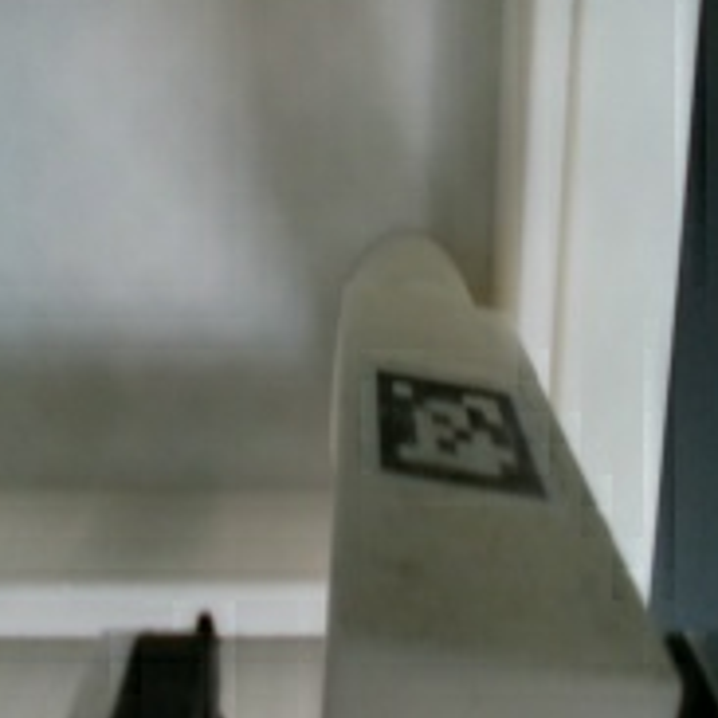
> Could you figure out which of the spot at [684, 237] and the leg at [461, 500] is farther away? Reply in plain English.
Comparing how far the spot at [684, 237] and the leg at [461, 500] are from the camera, the farther is the spot at [684, 237].
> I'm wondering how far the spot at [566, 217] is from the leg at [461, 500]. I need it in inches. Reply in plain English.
A straight line from the leg at [461, 500] to the spot at [566, 217] would be 2.1 in long.
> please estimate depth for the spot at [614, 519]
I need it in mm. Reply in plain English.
The camera sees the spot at [614, 519] at a depth of 122 mm.
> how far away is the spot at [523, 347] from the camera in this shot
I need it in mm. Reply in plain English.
Along the camera's viewing axis, the spot at [523, 347] is 112 mm out.
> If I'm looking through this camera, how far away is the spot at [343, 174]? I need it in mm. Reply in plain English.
The distance from the camera to the spot at [343, 174] is 134 mm.
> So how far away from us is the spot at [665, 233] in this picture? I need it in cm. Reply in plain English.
The spot at [665, 233] appears at a camera distance of 11.2 cm.
